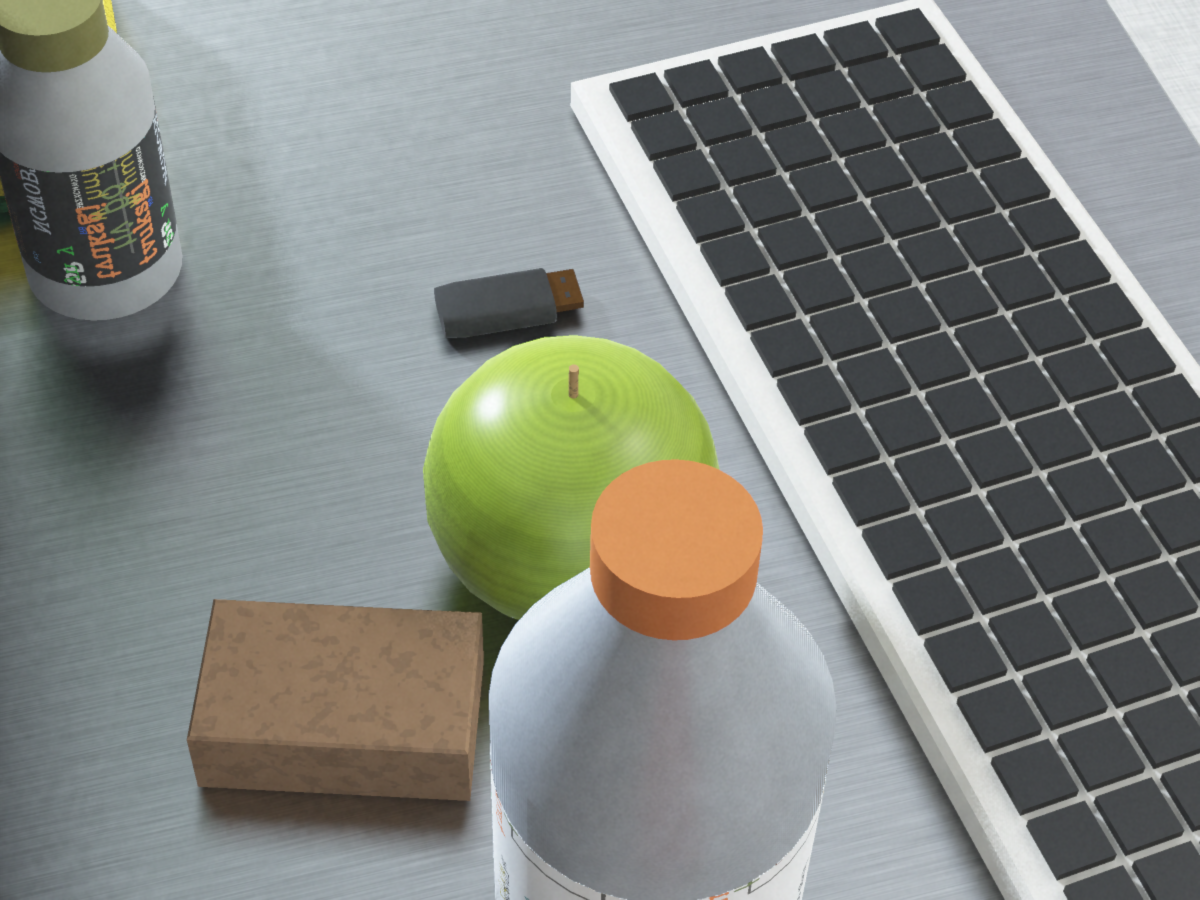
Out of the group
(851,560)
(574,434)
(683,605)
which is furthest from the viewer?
(851,560)

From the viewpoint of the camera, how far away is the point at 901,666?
0.569 metres

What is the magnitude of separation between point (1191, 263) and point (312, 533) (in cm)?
28.6

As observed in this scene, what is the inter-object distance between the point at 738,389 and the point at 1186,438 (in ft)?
0.417

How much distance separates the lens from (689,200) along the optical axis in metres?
0.669

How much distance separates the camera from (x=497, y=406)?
21.64 inches

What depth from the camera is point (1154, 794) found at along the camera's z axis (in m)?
0.543

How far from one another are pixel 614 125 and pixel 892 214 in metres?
0.094

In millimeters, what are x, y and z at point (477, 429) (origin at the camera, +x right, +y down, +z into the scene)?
(-31, -5, 549)

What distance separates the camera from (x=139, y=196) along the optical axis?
0.628m

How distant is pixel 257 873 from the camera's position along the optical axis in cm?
54.3

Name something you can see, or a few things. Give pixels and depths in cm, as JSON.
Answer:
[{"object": "box", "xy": [338, 700], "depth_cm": 54.6}]

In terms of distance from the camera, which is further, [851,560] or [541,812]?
[851,560]

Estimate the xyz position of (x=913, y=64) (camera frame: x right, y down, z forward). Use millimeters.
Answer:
(102, -126, 711)

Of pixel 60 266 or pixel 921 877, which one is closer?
pixel 921 877

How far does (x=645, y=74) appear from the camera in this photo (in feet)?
2.312

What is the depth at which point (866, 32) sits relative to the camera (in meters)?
0.720

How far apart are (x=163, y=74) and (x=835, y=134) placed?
0.734 ft
